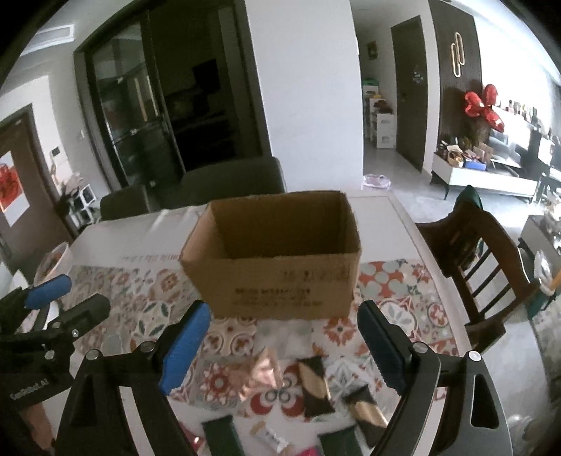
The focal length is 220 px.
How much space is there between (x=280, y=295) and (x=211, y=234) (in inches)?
6.46

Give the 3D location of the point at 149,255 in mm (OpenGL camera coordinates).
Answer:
(-380, -38, -529)

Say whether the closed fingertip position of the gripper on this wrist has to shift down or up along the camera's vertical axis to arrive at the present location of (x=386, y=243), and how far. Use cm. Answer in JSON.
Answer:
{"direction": "up", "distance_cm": 3.3}

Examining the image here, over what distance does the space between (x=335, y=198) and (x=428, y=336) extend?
10.91 inches

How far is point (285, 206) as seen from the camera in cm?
35.7

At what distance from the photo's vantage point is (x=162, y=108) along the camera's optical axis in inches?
45.53

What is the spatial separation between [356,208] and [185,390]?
56.1 cm

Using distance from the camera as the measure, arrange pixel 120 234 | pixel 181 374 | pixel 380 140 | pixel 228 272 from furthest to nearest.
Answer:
pixel 380 140
pixel 120 234
pixel 228 272
pixel 181 374

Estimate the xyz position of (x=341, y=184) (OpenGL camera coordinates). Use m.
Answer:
(0.397, 0.394, -1.427)

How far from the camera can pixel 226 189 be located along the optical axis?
0.686m

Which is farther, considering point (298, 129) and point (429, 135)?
point (429, 135)

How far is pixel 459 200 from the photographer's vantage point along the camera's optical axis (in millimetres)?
450

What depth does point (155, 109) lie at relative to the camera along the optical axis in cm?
115.8

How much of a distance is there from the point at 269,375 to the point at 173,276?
0.331 m

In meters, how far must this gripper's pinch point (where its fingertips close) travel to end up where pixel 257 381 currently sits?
0.182

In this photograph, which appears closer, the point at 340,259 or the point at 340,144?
the point at 340,259

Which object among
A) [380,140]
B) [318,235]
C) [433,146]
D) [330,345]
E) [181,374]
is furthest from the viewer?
[380,140]

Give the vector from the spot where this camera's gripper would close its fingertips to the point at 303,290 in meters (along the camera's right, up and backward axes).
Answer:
(0.024, -0.026, -0.144)

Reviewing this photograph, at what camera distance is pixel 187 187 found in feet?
2.263

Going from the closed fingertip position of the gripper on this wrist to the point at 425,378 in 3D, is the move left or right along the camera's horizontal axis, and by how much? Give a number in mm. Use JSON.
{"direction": "right", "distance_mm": 47}

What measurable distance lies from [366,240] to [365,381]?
30.0cm

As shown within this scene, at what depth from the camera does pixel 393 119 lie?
8.616 feet

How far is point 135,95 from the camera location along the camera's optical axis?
1.076m

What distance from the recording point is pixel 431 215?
161.4cm

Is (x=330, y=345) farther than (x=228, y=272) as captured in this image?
Yes

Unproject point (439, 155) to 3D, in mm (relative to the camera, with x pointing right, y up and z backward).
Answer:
(1614, 893, -1693)

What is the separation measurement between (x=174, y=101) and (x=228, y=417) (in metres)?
1.745
